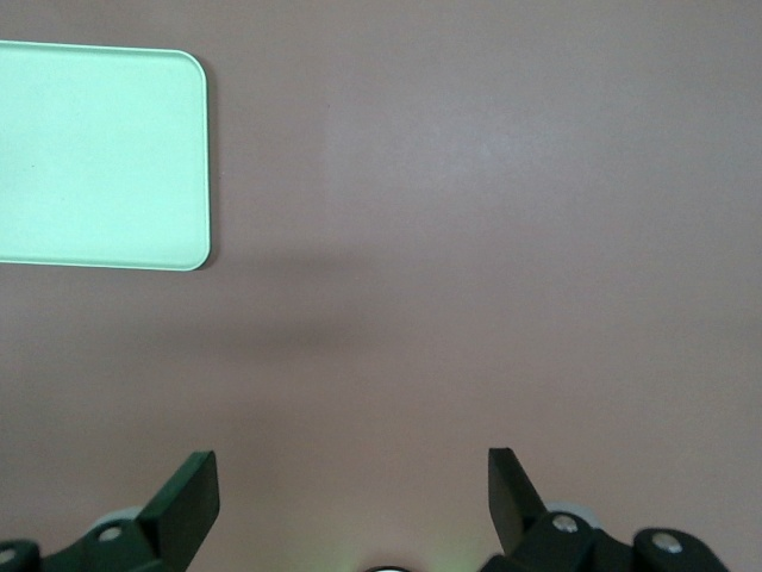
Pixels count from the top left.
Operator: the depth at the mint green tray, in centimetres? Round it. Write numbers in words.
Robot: fifty-seven centimetres
